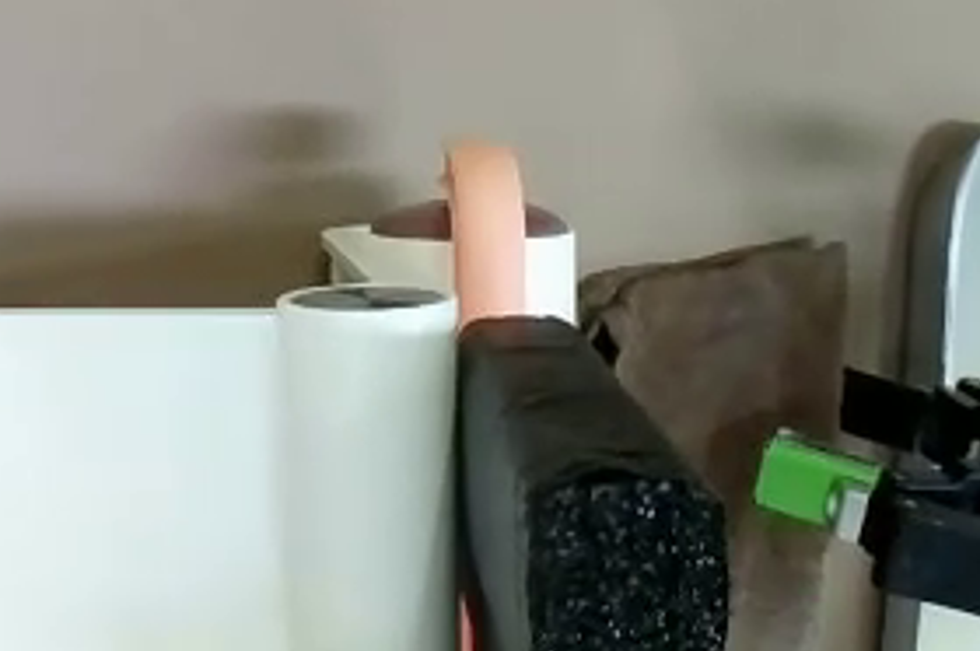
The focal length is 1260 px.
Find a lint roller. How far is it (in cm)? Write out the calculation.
Location: (372, 621)
Edges: (287, 624), (451, 621)
Size in the image = sqrt((451 - 287)^2 + (624 - 621)^2) = 164 px
Real size: about 2.5 cm
Distance from the camera = focal length * real size / size in the image = 1260 * 2.5 / 164 = 19.2 cm
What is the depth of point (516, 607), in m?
0.131
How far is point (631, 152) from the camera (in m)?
0.354
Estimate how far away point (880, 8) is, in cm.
46.1
